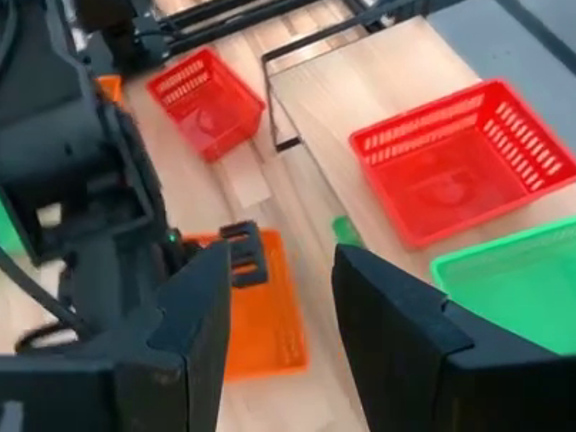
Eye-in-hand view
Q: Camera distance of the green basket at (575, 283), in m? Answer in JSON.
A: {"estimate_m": 0.385}
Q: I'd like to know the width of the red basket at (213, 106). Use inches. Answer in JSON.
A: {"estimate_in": 6.1}
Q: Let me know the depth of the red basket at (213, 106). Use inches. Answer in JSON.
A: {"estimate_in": 27.5}
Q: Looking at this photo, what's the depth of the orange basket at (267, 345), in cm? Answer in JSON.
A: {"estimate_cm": 51.1}
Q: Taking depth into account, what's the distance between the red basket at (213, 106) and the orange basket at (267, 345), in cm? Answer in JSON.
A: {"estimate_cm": 35.7}
